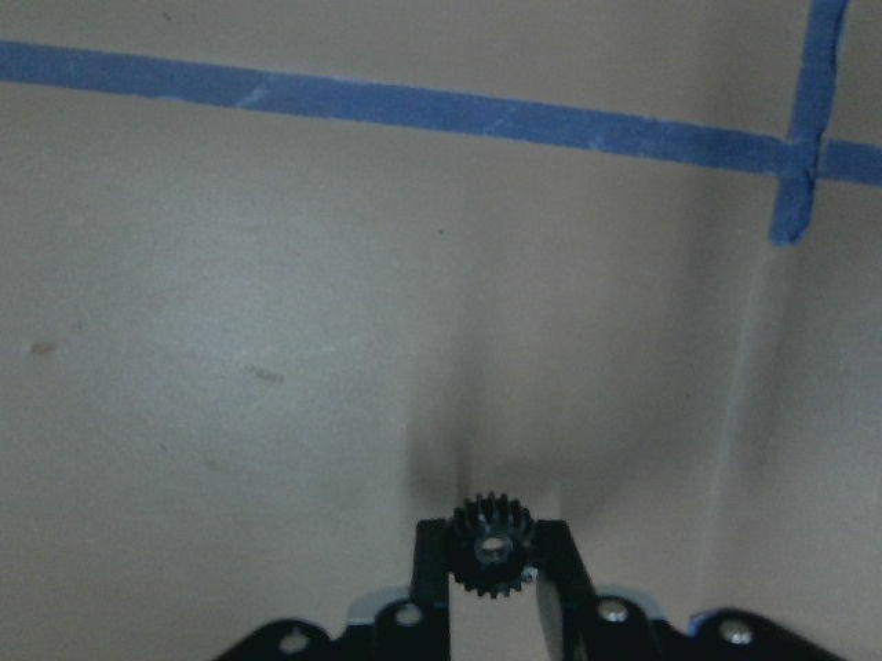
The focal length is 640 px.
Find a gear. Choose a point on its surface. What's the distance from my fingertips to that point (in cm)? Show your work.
Where the fingertips would meet: pixel (490, 561), depth ≈ 16.0 cm
Gear: pixel (491, 530), depth ≈ 15.0 cm
Ahead = object depth − fingertip depth = 15.0 − 16.0 = -1.0 cm
Right of the fingertips ≈ -0.1 cm
Down from the fingertips ≈ -1.1 cm
Straight-line distance = √(ahead² + right² + down²) = √((-1.0)² + (-0.1)² + (-1.1)²) = 1.5 cm
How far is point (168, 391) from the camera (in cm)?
17.3
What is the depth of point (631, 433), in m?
0.172
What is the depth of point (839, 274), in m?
0.166
